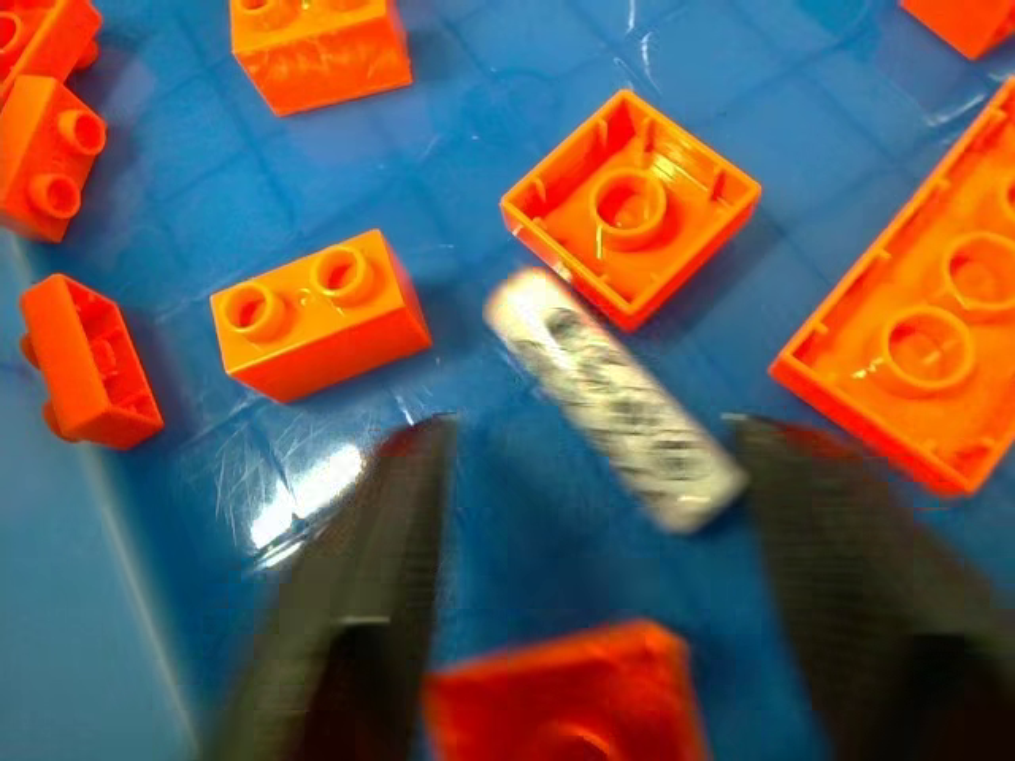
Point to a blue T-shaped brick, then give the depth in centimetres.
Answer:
no blue T-shaped brick in this image
